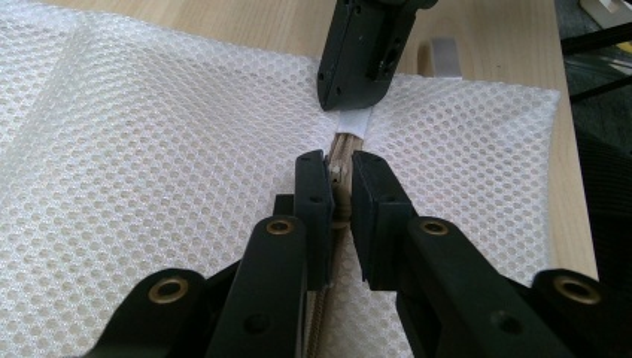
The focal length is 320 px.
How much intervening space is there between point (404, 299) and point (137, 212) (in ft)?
0.30

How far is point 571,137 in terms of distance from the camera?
144 mm

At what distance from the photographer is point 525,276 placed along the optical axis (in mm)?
115

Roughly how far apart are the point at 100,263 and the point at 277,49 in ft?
0.36

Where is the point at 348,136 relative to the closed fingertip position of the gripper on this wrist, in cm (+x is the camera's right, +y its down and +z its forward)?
(0.3, -1.9, 1.7)

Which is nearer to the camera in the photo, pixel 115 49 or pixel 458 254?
pixel 458 254

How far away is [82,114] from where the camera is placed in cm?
12.2

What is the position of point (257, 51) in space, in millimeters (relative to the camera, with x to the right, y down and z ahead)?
(-26, -56, 141)

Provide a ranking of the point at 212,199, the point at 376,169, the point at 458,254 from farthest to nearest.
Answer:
the point at 212,199 > the point at 376,169 > the point at 458,254

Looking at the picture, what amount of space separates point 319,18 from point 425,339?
14.5 centimetres

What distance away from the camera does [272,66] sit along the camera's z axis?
0.458ft

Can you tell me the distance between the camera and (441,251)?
0.06m

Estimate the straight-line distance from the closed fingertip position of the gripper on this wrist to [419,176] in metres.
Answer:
0.03

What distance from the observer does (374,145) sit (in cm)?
12.9

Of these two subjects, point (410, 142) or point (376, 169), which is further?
point (410, 142)

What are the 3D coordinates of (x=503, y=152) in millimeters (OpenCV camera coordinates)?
(75, -11, 129)

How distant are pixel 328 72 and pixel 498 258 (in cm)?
9.3

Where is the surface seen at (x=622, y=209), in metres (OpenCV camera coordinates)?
(0.140, 0.014, 0.147)

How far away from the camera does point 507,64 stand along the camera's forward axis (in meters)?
0.16

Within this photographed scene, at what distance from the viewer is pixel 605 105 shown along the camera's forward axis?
1012 millimetres

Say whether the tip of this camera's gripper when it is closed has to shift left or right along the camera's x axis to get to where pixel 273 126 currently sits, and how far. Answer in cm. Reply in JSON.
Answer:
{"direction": "left", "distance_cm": 2.7}

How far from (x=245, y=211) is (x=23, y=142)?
8.4cm

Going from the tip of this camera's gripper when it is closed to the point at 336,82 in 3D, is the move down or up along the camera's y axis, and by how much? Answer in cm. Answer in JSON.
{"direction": "up", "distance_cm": 3.7}

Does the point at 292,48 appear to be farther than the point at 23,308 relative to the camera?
Yes

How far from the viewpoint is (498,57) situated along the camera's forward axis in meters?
0.16

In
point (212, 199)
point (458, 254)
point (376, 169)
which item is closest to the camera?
point (458, 254)

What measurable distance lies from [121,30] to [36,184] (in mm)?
72
